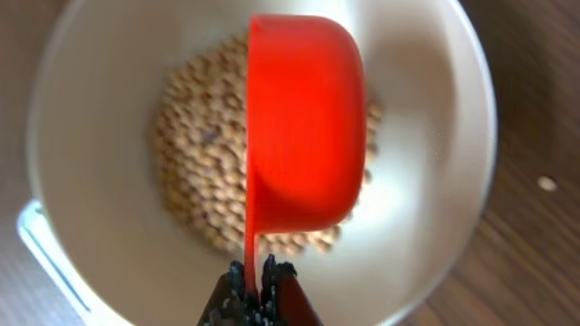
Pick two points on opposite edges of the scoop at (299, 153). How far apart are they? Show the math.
True size ≈ 2.6 cm
Opposite edges: (247, 153), (363, 154)
Size in pixels = sqrt((363 - 247)^2 + (154 - 153)^2) = 116 px
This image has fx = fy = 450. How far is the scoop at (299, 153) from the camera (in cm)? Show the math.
Distance from the camera = focal length * true size / size in pixels = 450 * 2.6 / 116 = 10.1 cm
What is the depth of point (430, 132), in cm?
17.8
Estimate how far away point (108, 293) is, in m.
0.165
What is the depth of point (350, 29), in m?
0.208
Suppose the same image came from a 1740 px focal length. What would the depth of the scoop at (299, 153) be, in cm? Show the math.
Distance from the camera = focal length * true size / size in pixels = 1740 * 2.6 / 116 = 39.0 cm
